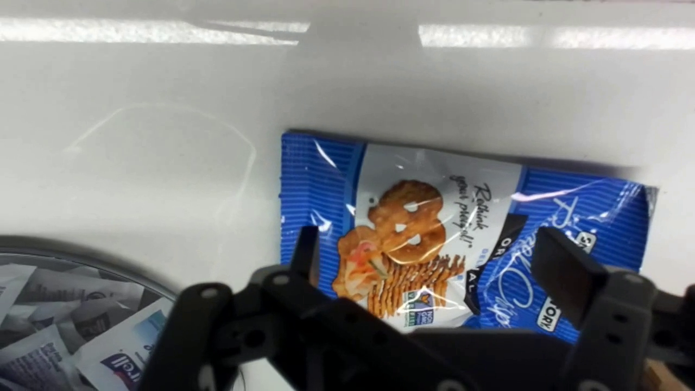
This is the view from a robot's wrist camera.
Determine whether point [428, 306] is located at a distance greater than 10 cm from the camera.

yes

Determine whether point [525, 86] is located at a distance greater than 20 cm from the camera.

no

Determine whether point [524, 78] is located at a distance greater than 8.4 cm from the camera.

yes

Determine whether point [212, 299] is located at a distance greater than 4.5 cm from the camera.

yes

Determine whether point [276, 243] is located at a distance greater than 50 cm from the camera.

no

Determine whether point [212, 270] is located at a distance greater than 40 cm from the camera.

no

